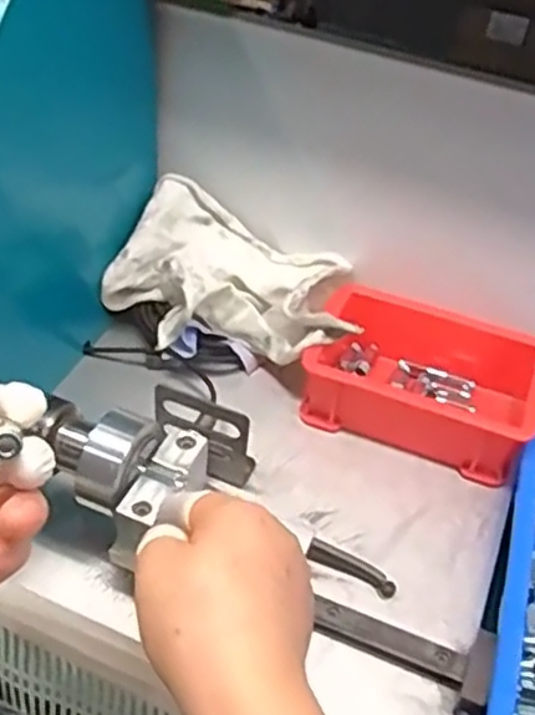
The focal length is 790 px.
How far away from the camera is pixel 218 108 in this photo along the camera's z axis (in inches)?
21.14

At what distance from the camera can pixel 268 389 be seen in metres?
0.56

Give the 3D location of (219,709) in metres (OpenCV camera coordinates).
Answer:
(-0.016, 0.117, 0.257)

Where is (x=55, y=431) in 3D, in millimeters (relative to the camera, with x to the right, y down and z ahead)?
(-107, 38, 398)

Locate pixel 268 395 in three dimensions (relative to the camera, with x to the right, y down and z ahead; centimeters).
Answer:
(0.0, 2.7, 55.0)

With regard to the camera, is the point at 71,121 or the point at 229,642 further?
the point at 71,121

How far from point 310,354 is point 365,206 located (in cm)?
12.0

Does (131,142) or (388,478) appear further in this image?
(131,142)

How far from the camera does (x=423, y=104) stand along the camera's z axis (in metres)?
0.50

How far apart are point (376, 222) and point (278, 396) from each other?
0.14m

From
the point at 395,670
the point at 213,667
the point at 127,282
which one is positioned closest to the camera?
the point at 213,667

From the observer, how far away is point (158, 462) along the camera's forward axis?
40.3cm

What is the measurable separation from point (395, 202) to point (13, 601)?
1.150 ft

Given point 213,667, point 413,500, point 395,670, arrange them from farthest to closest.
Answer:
point 413,500
point 395,670
point 213,667

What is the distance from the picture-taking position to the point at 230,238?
0.58m

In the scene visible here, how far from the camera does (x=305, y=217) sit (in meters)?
0.57

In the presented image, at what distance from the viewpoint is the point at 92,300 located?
1.918 ft

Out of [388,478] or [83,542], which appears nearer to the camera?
[83,542]

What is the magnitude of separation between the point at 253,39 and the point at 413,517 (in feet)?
1.02

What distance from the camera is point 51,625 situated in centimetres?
34.3

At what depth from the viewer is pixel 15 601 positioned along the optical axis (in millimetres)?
344

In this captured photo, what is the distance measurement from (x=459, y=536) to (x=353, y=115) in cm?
27.1

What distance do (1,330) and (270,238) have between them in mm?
208
